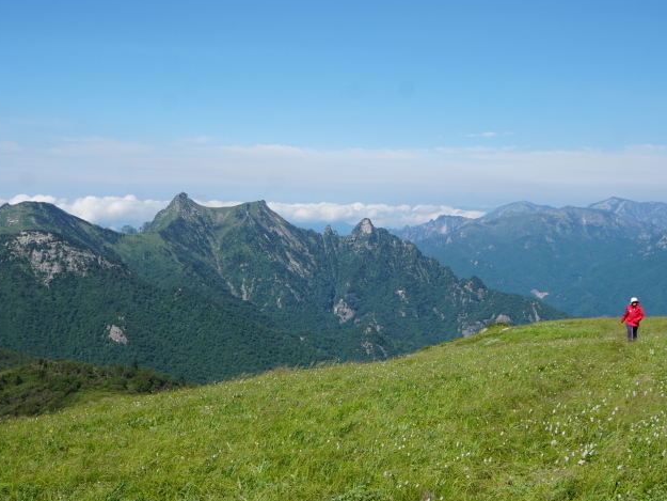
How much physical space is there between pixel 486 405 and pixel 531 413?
4.68ft

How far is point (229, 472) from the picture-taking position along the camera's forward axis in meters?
12.3

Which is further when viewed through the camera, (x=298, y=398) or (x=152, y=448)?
(x=298, y=398)

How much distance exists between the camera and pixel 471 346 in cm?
4142

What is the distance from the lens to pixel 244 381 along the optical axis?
86.8ft

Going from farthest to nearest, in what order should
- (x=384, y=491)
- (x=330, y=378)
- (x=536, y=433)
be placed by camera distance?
(x=330, y=378)
(x=536, y=433)
(x=384, y=491)

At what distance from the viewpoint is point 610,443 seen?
38.0 ft

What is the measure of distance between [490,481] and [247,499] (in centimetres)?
525

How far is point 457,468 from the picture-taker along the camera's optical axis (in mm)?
11394

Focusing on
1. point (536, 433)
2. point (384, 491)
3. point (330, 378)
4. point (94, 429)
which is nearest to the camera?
point (384, 491)

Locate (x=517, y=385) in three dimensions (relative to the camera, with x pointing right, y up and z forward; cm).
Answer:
(629, -468, 1742)

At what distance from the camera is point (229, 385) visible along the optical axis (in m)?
26.3

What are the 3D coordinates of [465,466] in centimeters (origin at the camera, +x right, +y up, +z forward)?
(300, -494, 1147)

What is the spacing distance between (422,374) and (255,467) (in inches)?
439

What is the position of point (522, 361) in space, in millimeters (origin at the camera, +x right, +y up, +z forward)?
(8295, -4965, 22356)

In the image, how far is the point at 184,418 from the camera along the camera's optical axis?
58.3 feet

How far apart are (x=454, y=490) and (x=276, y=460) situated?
15.1ft

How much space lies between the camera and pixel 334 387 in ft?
69.1

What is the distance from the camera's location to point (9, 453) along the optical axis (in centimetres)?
1516

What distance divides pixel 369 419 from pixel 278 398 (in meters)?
5.25

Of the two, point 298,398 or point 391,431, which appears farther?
point 298,398

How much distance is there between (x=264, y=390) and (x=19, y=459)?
31.2ft
